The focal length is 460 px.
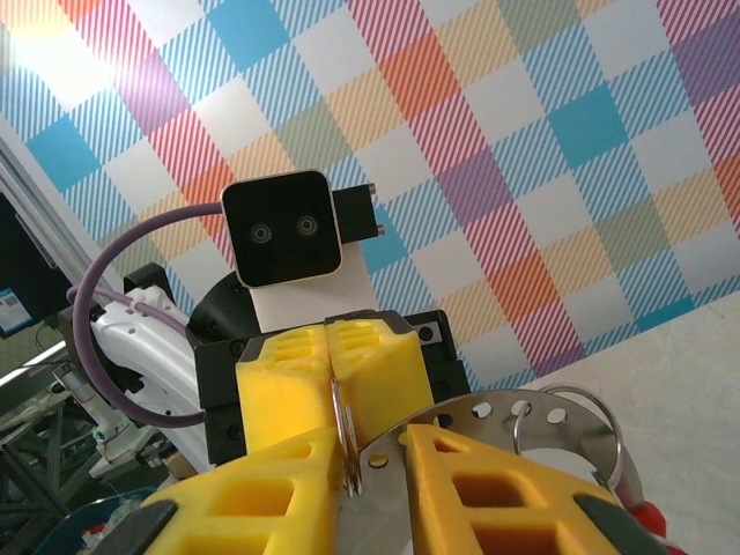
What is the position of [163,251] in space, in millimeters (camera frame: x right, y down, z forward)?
(-324, -45, 730)

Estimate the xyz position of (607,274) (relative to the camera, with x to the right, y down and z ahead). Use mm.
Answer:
(373, -7, 694)

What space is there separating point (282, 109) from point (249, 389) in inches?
24.19

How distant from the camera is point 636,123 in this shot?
63.0 centimetres

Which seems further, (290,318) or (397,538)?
(290,318)

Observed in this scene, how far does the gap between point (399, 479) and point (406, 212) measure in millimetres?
609

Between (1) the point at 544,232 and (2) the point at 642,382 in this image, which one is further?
(1) the point at 544,232

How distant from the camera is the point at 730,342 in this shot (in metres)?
0.553

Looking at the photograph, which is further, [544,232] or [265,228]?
[544,232]

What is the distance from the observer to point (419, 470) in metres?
0.073

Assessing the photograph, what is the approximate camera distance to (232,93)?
653mm

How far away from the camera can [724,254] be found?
675 mm

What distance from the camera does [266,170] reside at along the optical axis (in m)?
0.681

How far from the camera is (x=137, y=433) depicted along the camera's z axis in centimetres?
127.3

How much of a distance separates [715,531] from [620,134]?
1.615 ft

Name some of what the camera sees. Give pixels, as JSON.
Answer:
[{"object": "keyring", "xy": [616, 429]}]

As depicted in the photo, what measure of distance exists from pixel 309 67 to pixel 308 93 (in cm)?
3.4

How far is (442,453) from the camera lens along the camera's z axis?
3.00 inches
